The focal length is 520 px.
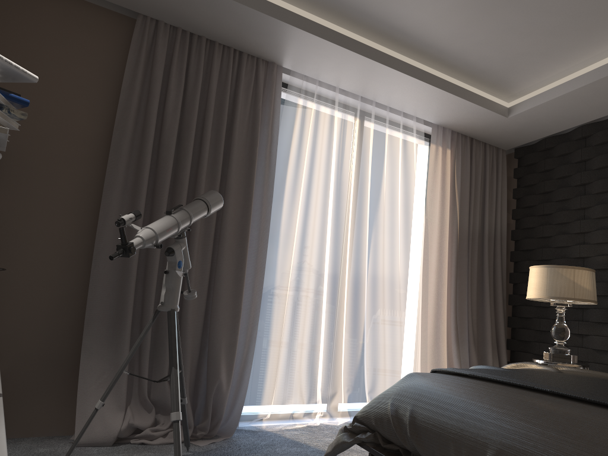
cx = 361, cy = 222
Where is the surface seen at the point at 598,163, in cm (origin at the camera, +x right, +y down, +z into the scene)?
(186, -47, 410)

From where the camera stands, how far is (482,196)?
16.2 ft

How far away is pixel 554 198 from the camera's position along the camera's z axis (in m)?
4.49

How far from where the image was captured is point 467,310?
4548 mm

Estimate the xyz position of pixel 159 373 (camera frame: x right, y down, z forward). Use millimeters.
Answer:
(-1158, 861, 2990)

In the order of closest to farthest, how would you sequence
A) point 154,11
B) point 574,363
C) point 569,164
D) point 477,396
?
point 477,396
point 154,11
point 574,363
point 569,164

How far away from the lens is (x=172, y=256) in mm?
2562

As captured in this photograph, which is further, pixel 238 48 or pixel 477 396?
pixel 238 48

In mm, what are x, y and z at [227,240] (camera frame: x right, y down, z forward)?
(-846, 114, 3303)

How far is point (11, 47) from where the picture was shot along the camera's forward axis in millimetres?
2892

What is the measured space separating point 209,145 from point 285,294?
3.69 ft

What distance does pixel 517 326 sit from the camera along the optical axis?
466 cm

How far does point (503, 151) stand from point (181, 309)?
3.41 meters

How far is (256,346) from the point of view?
3.51 meters

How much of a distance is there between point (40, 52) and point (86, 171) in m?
0.71

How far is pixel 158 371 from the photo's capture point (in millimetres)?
2995

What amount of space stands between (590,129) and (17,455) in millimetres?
4335

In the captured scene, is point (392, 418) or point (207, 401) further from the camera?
point (207, 401)

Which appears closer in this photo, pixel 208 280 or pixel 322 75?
pixel 208 280

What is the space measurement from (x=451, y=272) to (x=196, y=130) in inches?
93.3

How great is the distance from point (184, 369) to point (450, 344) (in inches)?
88.7

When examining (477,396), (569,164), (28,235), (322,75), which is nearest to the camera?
(477,396)

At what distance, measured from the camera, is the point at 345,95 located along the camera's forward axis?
13.5 feet
